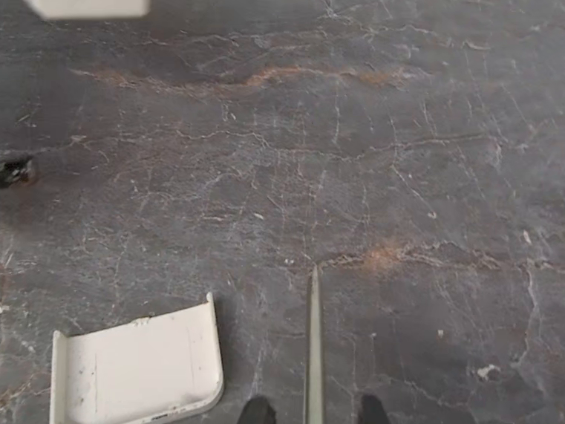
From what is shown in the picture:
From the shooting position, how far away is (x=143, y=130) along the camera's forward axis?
0.246m

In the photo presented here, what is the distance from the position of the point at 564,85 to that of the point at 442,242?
0.403ft

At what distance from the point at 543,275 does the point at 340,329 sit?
0.088 meters

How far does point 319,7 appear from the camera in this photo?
0.957ft

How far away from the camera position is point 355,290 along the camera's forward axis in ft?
0.668

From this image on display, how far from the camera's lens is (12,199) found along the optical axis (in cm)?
22.8

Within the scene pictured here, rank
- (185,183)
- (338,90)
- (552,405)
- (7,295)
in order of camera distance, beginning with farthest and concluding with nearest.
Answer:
1. (338,90)
2. (185,183)
3. (7,295)
4. (552,405)

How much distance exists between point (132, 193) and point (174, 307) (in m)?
0.056

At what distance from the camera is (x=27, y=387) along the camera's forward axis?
0.190 meters

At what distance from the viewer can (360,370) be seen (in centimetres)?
18.8

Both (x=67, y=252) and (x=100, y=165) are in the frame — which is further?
(x=100, y=165)

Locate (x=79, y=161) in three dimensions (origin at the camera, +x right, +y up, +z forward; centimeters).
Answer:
(-9.3, 2.3, 23.7)

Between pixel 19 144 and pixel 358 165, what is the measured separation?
160mm

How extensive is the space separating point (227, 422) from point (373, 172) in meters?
0.116

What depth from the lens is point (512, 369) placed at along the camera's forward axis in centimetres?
18.7

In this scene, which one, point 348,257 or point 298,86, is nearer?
point 348,257

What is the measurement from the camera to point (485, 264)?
20.7cm

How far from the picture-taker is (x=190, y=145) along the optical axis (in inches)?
9.48

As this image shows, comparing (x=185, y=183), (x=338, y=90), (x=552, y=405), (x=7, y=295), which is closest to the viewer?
(x=552, y=405)

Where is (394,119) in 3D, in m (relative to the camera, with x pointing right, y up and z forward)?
(0.058, 0.045, 0.247)

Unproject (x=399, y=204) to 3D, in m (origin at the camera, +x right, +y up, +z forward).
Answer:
(0.054, 0.004, 0.223)

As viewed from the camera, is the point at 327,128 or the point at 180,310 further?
the point at 327,128

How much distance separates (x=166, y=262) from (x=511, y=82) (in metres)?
0.197
